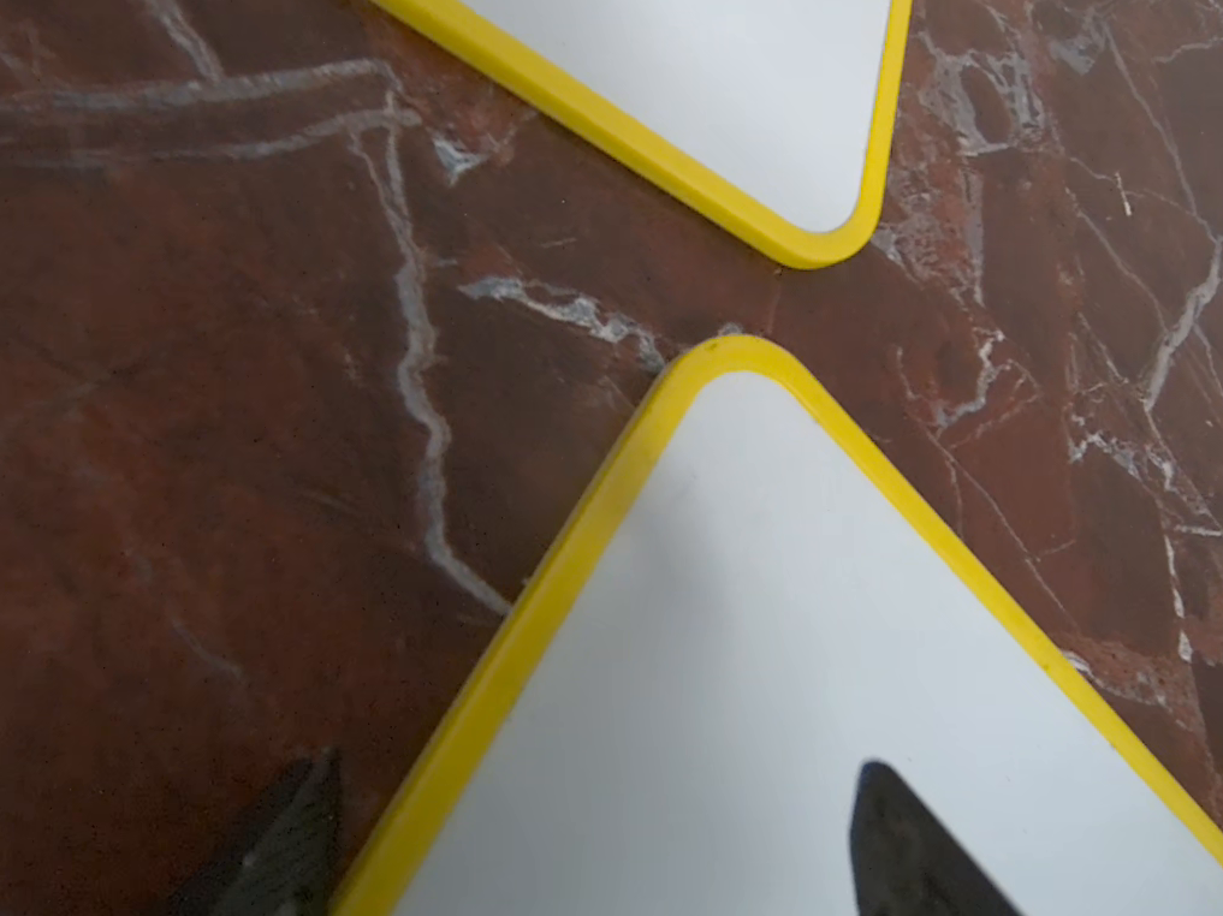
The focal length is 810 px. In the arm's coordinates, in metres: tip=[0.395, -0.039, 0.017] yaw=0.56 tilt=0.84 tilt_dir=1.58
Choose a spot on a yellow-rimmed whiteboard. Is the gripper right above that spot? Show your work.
Yellow-rimmed whiteboard: at (595, 904)
Where the gripper would land: (526, 772)
Offset right in the picture ≈ 0.010 m
Offset up in the picture ≈ -0.017 m
Picture right, in the arm's axes = (cos(yaw), sin(yaw)) = (cos(0.56), sin(0.56)) = (0.847, 0.531)
Picture up, in the arm's axes = (-sin(yaw), cos(yaw)) = (-0.531, 0.847)
Move = offset right × picture right + offset up × picture up = 0.010 × (0.847, 0.531) + (-0.017) × (-0.531, 0.847) = (0.017, -0.009) m
Goal = tip + move = (0.395, -0.039) + (0.017, -0.009) = (0.412, -0.048) m
Distance to move = √(0.017² + (-0.009)²) = 0.019 m
Lined up (within 0.02 m)? 0.019 < 0.02, so yes
